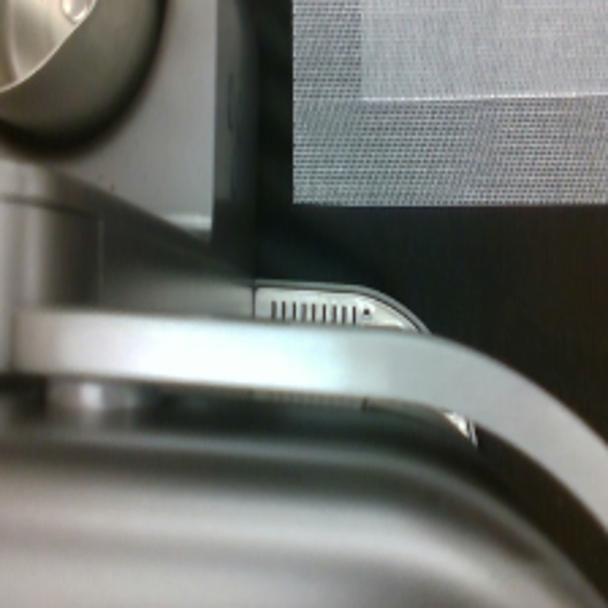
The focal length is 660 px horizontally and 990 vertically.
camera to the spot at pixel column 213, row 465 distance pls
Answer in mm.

96

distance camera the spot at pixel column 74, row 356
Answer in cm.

11

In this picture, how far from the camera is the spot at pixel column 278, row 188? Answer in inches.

16

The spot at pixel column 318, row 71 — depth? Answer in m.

0.40

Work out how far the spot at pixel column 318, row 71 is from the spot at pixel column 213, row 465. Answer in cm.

32

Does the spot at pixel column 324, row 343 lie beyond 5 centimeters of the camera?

yes

